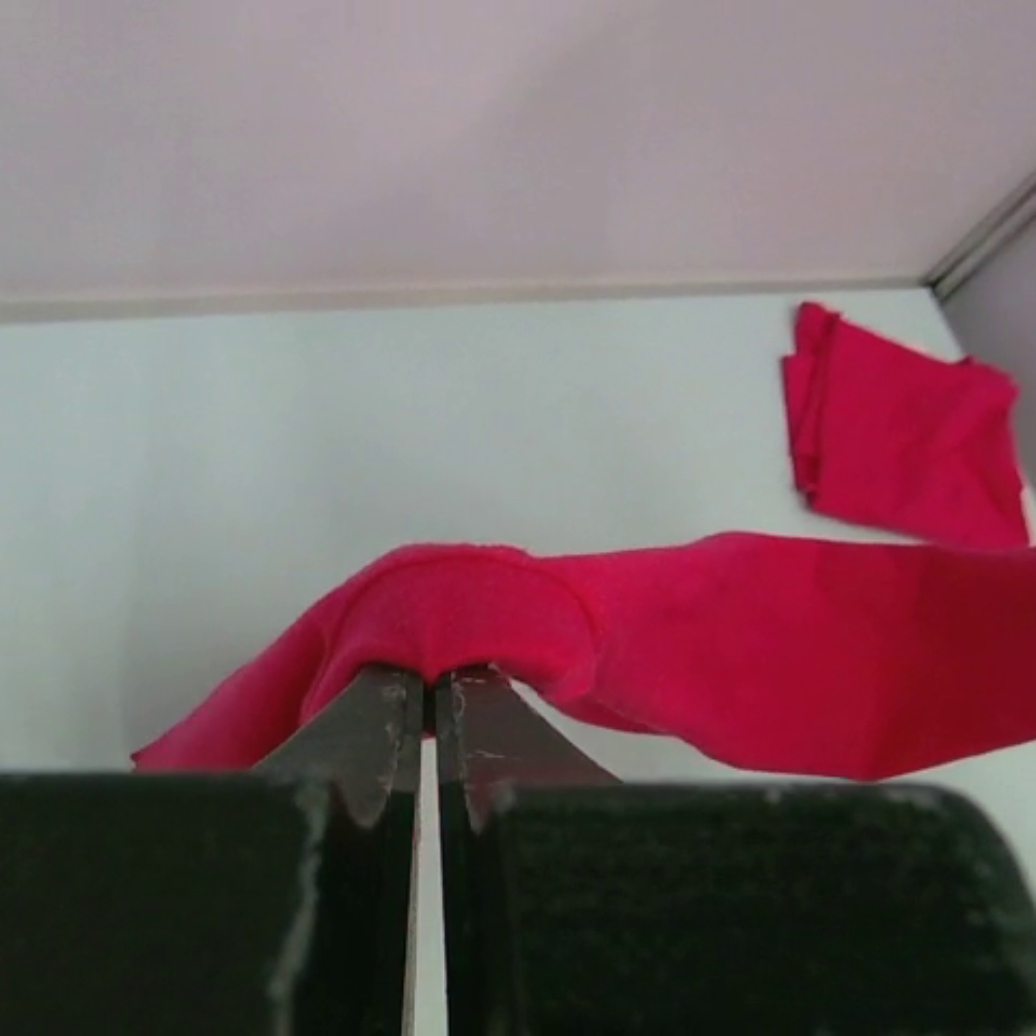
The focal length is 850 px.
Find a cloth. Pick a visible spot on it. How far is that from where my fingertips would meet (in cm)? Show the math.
Where the fingertips would meet: at (430, 625), depth ≈ 14.9 cm
Cloth: at (901, 441), depth ≈ 79.3 cm
Forward = object depth - fingertip depth = 79.3 - 14.9 = 64.4 cm
Right of the fingertips ≈ 43.7 cm
Down from the fingertips ≈ -9.6 cm
Straight-line distance = √(forward² + right² + down²) = √(64.4² + 43.7² + (-9.6)²) = 78.4 cm
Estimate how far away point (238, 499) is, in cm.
67.2
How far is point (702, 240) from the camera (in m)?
0.815
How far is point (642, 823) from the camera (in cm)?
3.3
